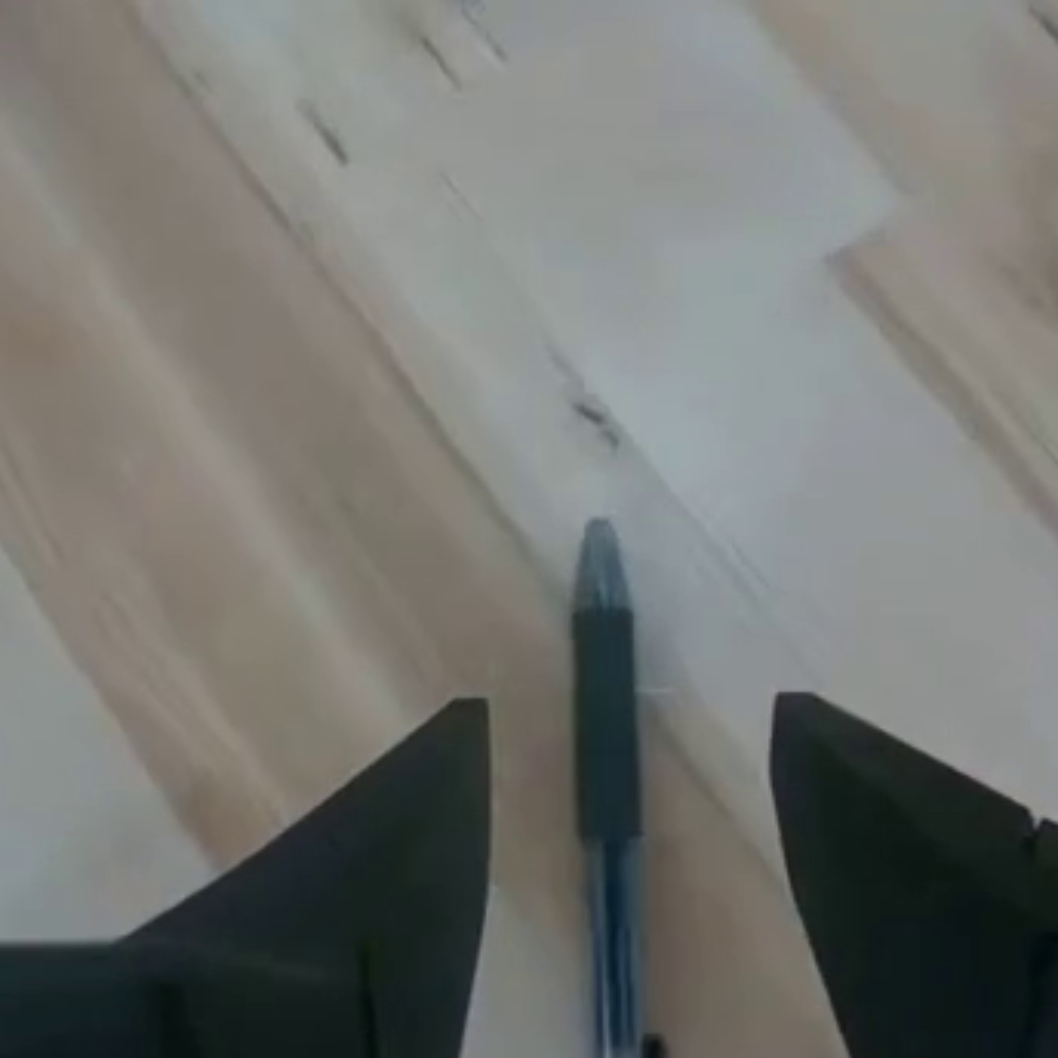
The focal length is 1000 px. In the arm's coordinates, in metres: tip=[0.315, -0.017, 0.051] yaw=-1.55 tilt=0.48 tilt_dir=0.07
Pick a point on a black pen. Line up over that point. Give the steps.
Black pen: at (601, 665)
Where the gripper would land: (612, 709)
Gap right in the picture ≈ -0.002 m
Gap up in the picture ≈ 0.008 m
Picture right, in the arm's axes = (cos(yaw), sin(yaw)) = (cos(-1.55), sin(-1.55)) = (0.021, -1.000)
Picture up, in the arm's axes = (-sin(yaw), cos(yaw)) = (1.000, 0.021)
Move = gap right · picture right + gap up · picture up = -0.002 · (0.021, -1.000) + 0.008 · (1.000, 0.021) = (0.008, 0.002) m
Goal = tip + move = (0.315, -0.017) + (0.008, 0.002) = (0.323, -0.015) m
Distance to move = √(0.008² + 0.002²) = 0.008 m
Lined up before the move (within 0.02 m)? 0.008 < 0.02, so yes
